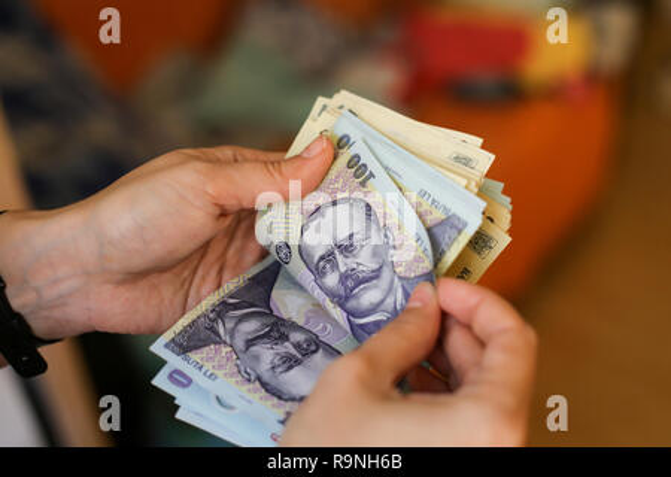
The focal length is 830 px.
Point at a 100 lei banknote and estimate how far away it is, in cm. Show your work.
Position in the image: (352, 242)
Opposite edges: (337, 137), (386, 322)
Size in the image = √((386 - 337)² + (322 - 137)²) = 191 px
Physical size ≈ 8.5 cm
Distance = focal length × physical size / size in the image = 830 × 8.5 / 191 = 36.9 cm
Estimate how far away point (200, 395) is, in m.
0.372
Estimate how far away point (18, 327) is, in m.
0.406
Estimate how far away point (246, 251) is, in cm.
42.4
